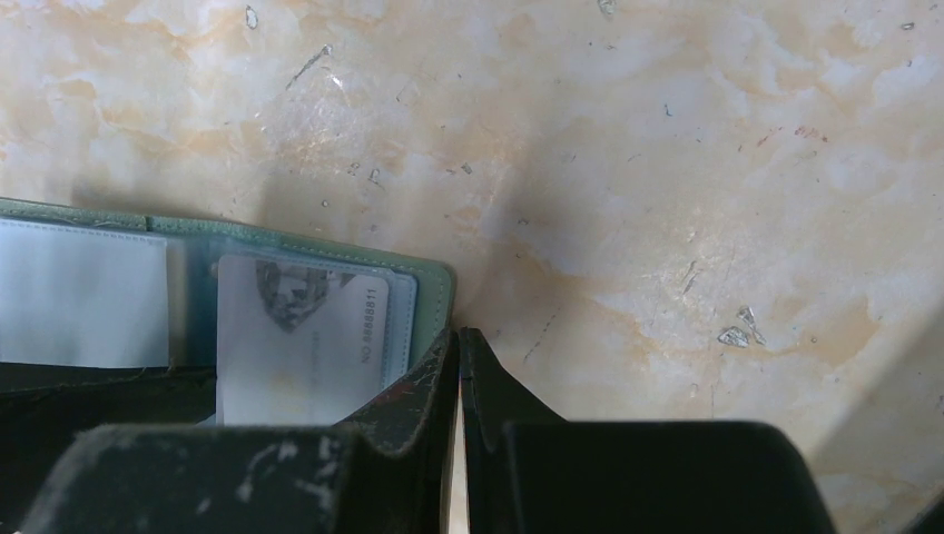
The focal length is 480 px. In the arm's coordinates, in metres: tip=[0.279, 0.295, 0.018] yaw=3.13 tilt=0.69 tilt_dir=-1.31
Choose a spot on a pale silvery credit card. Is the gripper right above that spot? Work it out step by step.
Pale silvery credit card: at (303, 314)
Going straight down, the gripper lands at: (462, 332)
Error right in the image ≈ -0.050 m
Error up in the image ≈ 0.004 m
Image right, in the arm's axes = (cos(yaw), sin(yaw)) = (cos(3.13), sin(3.13)) = (-1.000, 0.012)
Image up, in the arm's axes = (-sin(yaw), cos(yaw)) = (-0.012, -1.000)
Move = error right × image right + error up × image up = -0.050 × (-1.000, 0.012) + 0.004 × (-0.012, -1.000) = (0.050, -0.005) m
Goal = tip + move = (0.279, 0.295) + (0.050, -0.005) = (0.329, 0.290) m
Distance to move = √(0.050² + (-0.005)²) = 0.050 m
Lined up (within 0.02 m)? 0.050 ≥ 0.02, so no
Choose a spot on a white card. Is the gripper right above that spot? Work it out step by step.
White card: at (84, 277)
Going straight down, the gripper lands at: (462, 332)
Error right in the image ≈ -0.136 m
Error up in the image ≈ 0.011 m
Image right, in the arm's axes = (cos(yaw), sin(yaw)) = (cos(3.13), sin(3.13)) = (-1.000, 0.012)
Image up, in the arm's axes = (-sin(yaw), cos(yaw)) = (-0.012, -1.000)
Move = error right × image right + error up × image up = -0.136 × (-1.000, 0.012) + 0.011 × (-0.012, -1.000) = (0.136, -0.013) m
Goal = tip + move = (0.279, 0.295) + (0.136, -0.013) = (0.415, 0.282) m
Distance to move = √(0.136² + (-0.013)²) = 0.137 m
Lined up (within 0.02 m)? 0.137 ≥ 0.02, so no
